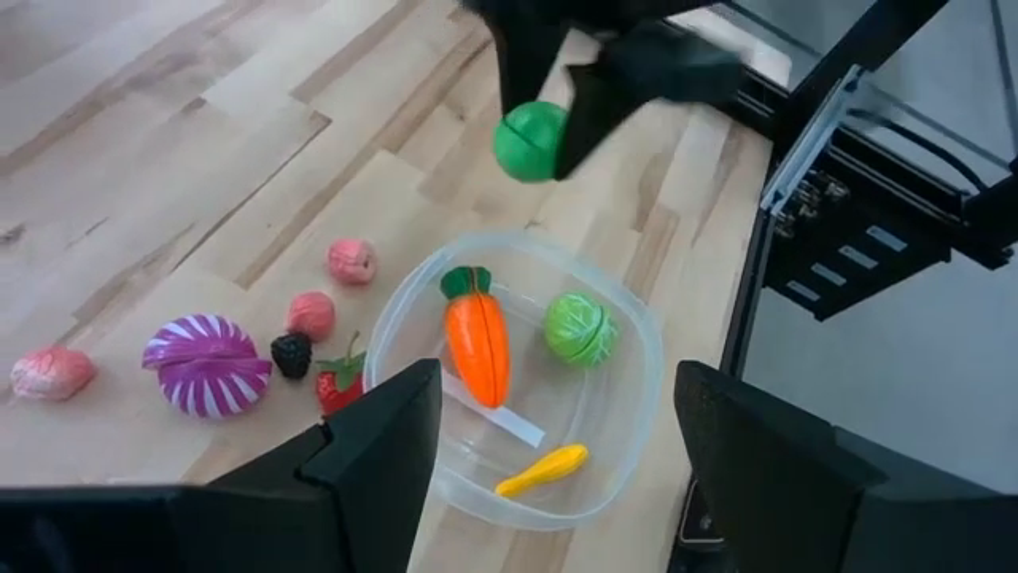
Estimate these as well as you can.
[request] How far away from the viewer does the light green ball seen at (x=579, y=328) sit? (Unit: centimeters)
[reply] 33.2 centimeters
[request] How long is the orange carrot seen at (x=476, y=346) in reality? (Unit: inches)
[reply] 3.5 inches
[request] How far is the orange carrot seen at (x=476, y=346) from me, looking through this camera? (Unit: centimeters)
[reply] 31.2 centimeters
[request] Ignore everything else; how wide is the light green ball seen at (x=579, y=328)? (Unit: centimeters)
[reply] 4.7 centimeters
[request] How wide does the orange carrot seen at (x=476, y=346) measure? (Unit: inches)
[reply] 1.5 inches
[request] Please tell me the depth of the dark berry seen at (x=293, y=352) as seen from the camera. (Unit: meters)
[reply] 0.301 meters
